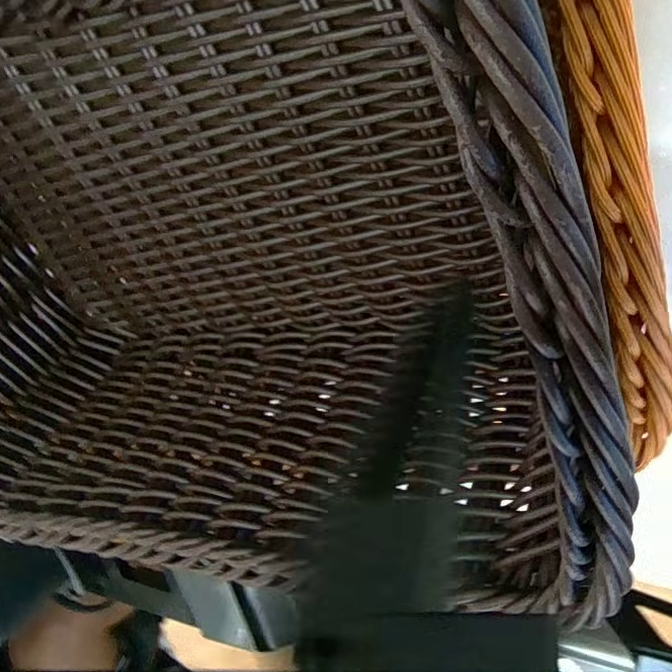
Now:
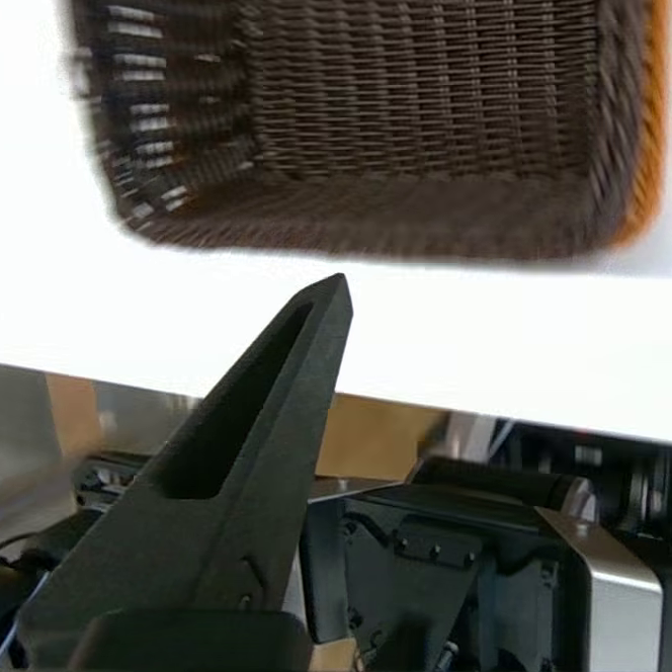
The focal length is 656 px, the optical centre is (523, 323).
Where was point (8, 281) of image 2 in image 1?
out of view
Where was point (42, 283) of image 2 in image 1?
out of view
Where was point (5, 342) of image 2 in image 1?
out of view
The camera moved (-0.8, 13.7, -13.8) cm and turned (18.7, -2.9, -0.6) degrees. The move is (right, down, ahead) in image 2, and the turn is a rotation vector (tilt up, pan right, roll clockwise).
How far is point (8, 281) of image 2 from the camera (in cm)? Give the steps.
Match in image 1: out of view, so can't triangulate
Estimated depth ≈ 62.8 cm
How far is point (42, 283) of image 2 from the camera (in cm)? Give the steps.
Match in image 1: out of view, so can't triangulate
Estimated depth ≈ 61.7 cm
